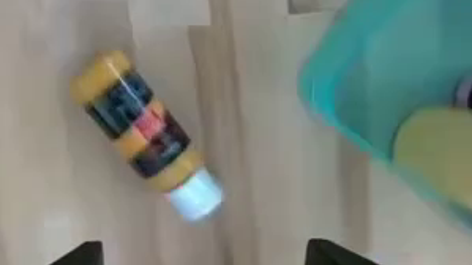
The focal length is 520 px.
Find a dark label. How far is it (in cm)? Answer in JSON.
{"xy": [122, 104], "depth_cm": 25.4}
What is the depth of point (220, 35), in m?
0.283
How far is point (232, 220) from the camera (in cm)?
31.1
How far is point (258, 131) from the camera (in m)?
0.299
